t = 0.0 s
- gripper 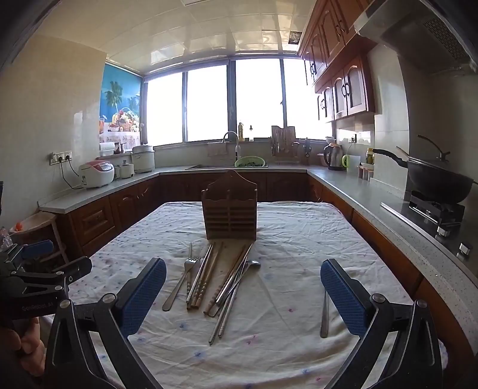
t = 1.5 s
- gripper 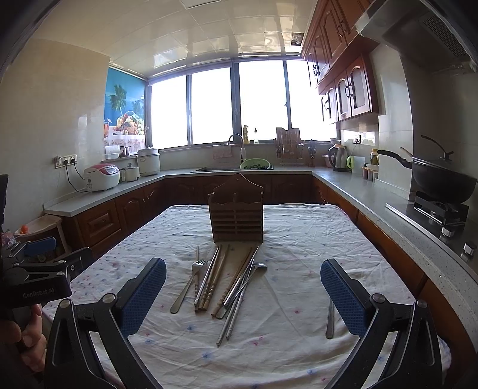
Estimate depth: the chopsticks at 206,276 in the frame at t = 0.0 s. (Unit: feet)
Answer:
Roughly 1.2 feet
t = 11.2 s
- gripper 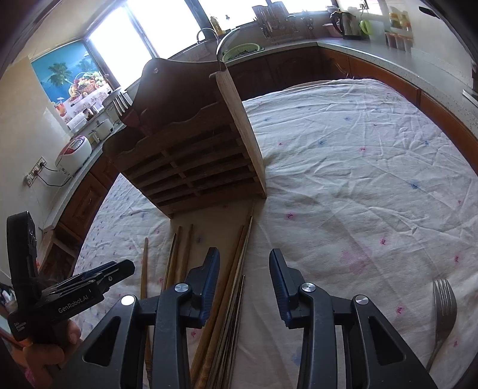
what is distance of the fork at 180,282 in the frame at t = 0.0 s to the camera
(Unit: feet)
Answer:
Roughly 1.1 feet
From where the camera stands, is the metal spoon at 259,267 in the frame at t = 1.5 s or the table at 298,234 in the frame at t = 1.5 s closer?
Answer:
The metal spoon
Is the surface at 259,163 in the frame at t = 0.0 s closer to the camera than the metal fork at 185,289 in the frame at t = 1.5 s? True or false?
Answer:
False
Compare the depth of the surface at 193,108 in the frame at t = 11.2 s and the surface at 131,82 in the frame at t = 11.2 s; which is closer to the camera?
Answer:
The surface at 193,108 in the frame at t = 11.2 s
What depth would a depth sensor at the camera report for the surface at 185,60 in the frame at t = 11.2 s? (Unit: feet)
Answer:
Roughly 4.3 feet
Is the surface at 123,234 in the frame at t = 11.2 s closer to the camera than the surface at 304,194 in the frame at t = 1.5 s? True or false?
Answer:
True
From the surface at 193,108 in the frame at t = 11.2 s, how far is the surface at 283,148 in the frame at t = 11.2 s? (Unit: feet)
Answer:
Roughly 0.4 feet
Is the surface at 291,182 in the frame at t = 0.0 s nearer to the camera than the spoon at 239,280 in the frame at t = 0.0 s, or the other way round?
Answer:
The spoon at 239,280 in the frame at t = 0.0 s
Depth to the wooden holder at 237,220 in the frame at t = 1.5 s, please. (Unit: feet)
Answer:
Roughly 1.6 feet
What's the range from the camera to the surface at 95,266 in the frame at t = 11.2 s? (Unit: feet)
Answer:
Roughly 0.8 feet
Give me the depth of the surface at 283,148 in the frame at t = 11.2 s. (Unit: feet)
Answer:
Roughly 0.8 feet
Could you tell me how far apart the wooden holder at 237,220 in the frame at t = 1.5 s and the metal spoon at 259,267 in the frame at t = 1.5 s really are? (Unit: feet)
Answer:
Roughly 0.5 feet
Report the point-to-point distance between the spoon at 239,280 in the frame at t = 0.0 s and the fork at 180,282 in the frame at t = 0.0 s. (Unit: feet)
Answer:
Roughly 0.4 feet
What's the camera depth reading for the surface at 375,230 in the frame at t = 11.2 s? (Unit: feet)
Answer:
Roughly 0.4 feet
